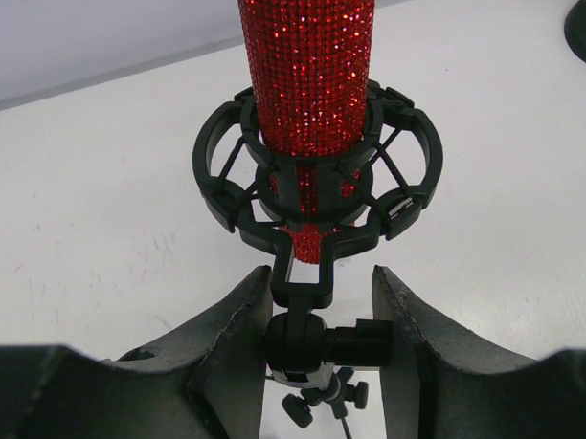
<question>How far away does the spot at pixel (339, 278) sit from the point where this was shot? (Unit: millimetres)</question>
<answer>Around 433mm</answer>
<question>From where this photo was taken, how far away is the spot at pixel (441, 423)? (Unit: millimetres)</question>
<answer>Around 61mm</answer>
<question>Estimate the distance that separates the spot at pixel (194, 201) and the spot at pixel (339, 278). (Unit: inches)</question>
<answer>Around 7.3in</answer>
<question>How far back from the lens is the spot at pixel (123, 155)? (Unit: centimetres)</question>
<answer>Around 51.6cm</answer>
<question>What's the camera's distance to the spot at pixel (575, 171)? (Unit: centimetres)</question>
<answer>Around 42.1cm</answer>
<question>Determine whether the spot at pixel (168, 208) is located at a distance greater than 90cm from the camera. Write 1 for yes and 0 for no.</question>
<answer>0</answer>
